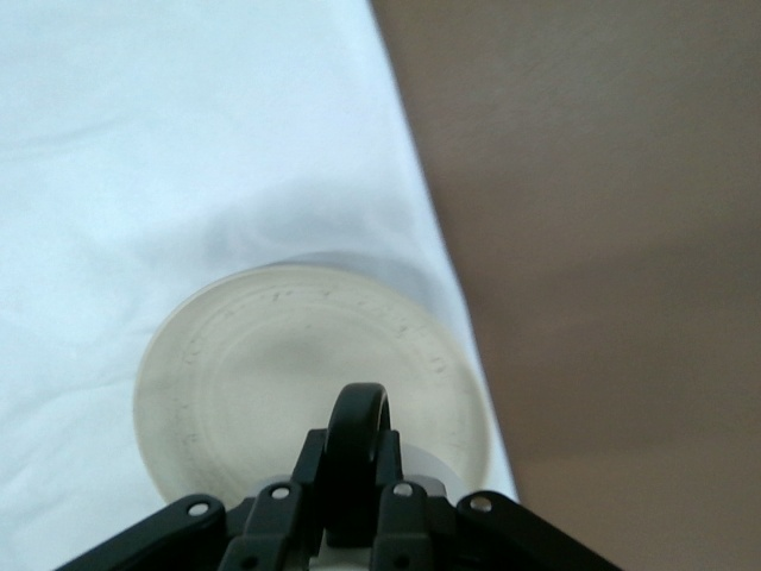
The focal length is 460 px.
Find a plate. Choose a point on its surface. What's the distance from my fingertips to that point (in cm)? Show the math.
Where the fingertips would meet: at (353, 455), depth ~ 16.4 cm
Plate: at (246, 368), depth ~ 30.1 cm
Forward = object depth - fingertip depth = 30.1 - 16.4 = 13.7 cm
Right of the fingertips ~ -7.9 cm
Down from the fingertips ~ -0.7 cm
Straight-line distance = sqrt(forward**2 + right**2 + down**2) = sqrt(13.7**2 + (-7.9)**2 + (-0.7)**2) = 15.8 cm
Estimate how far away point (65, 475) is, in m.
0.349
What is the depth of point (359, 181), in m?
0.266
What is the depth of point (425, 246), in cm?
27.2
